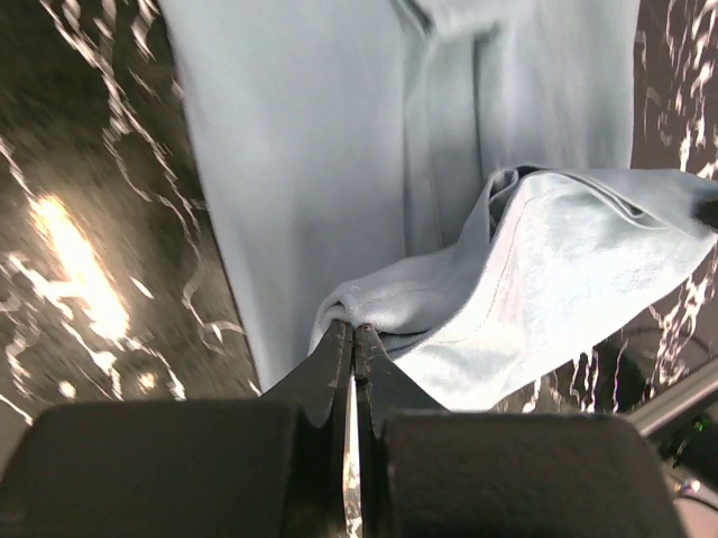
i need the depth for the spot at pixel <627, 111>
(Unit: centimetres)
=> 26.9 cm.
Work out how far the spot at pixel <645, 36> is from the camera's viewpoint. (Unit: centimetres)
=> 26.3 cm.
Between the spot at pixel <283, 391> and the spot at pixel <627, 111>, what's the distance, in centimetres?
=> 28.7 cm.
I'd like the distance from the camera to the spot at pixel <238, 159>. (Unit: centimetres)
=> 19.0 cm.
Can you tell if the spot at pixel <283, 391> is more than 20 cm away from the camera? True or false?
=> False.
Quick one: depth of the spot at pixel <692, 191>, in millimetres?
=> 210 mm.
